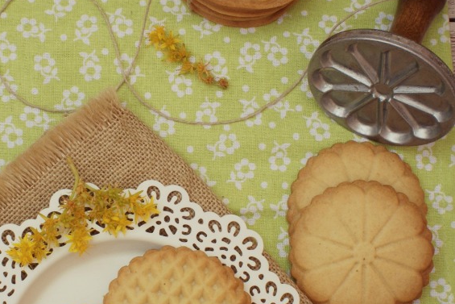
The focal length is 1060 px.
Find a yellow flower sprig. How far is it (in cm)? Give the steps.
Pixel: (81, 220)
Endpoints: (7, 251), (150, 197)
Size in the image = sqrt((150 - 7)^2 + (251 - 197)^2) = 153 px
Actual size: about 7.6 cm
Depth = focal length * actual size / size in the image = 1060 * 7.6 / 153 = 52.7 cm
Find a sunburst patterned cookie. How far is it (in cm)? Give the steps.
Pixel: (361, 252)
Endpoints: (304, 209), (418, 296)
Size in the image = sqrt((418 - 304)^2 + (296 - 209)^2) = 143 px
Actual size: about 7.4 cm
Depth = focal length * actual size / size in the image = 1060 * 7.4 / 143 = 54.9 cm
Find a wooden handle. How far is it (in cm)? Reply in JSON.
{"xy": [418, 6], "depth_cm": 55.0}
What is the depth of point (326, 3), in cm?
58.3
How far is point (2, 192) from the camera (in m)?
0.542
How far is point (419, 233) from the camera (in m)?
0.544
